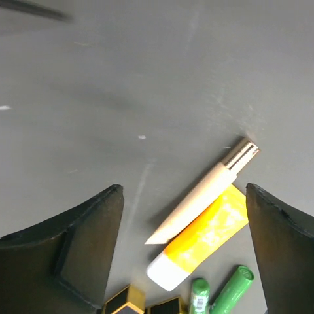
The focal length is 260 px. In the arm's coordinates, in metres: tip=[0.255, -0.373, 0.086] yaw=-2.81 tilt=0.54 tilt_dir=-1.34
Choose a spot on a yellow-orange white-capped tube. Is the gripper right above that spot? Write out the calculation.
Yellow-orange white-capped tube: pixel (199, 243)
Going straight down, the gripper lands at: (179, 152)
Offset right in the image ≈ 0.017 m
Offset up in the image ≈ -0.081 m
Image right, in the arm's axes = (cos(yaw), sin(yaw)) = (cos(-2.81), sin(-2.81)) = (-0.946, -0.326)
Image up, in the arm's axes = (-sin(yaw), cos(yaw)) = (0.326, -0.946)
Move = offset right * image right + offset up * image up = 0.017 * (-0.946, -0.326) + (-0.081) * (0.326, -0.946) = (-0.042, 0.071) m
Goal = tip + move = (0.255, -0.373) + (-0.042, 0.071) = (0.213, -0.302) m
Length of the move = sqrt((-0.042)^2 + 0.071^2) = 0.082 m
Lined up (within 0.02 m)? 0.082 >= 0.02, so no
